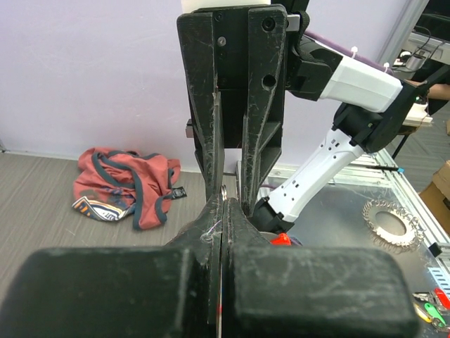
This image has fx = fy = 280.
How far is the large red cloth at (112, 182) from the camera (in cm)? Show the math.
Actual size ≈ 23.0 cm
Endpoints: (80, 175), (171, 197)
Size in the image = √((171 - 80)² + (197 - 175)²) = 94 px
Depth = focal length · actual size / size in the image = 280 · 23.0 / 94 = 68.5 cm
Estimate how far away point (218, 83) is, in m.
0.193
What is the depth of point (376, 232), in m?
0.734
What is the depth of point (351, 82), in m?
0.353
